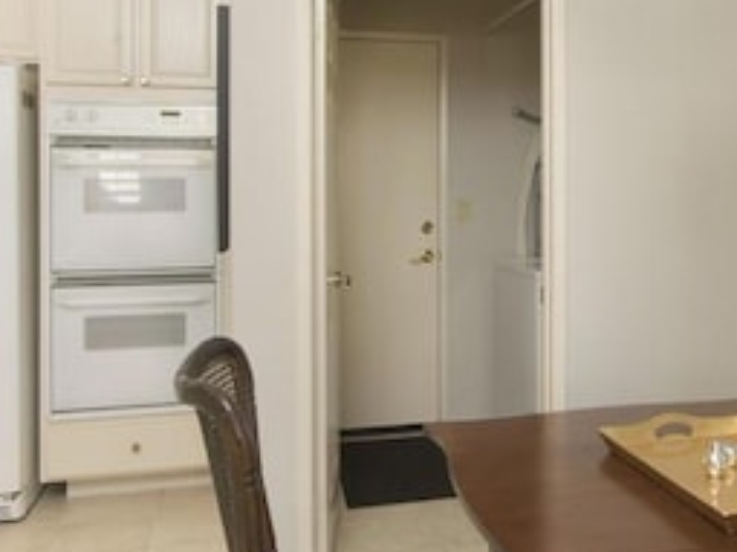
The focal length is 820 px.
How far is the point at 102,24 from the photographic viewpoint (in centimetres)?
356

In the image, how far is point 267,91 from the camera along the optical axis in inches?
99.9

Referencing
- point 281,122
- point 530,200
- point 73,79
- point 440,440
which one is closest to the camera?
point 440,440

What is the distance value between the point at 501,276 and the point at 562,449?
266 cm

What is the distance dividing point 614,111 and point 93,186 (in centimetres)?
215

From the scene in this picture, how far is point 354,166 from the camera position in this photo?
14.8 feet

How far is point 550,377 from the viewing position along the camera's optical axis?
2.71 m

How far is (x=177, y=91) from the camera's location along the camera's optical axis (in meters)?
3.62

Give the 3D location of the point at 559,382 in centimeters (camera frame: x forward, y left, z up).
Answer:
(269, -65, -35)

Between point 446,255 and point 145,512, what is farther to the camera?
point 446,255

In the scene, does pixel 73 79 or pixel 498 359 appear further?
pixel 498 359

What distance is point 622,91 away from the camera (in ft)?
8.59

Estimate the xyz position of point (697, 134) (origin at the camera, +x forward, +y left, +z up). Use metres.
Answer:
(2.66, -1.15, 0.49)

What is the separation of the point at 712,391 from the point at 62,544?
2.47 metres

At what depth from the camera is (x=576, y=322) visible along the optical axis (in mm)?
2680

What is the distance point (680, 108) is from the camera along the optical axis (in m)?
2.65

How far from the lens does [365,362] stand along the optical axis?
15.2ft

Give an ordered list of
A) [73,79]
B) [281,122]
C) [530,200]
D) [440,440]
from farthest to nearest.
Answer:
[530,200], [73,79], [281,122], [440,440]

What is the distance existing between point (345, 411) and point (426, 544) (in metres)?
1.59

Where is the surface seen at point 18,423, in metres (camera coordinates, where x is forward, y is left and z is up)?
(3.60, 1.33, -0.56)

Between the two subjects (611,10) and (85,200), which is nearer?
(611,10)

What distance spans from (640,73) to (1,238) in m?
2.53

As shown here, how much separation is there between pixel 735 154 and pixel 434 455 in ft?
7.22
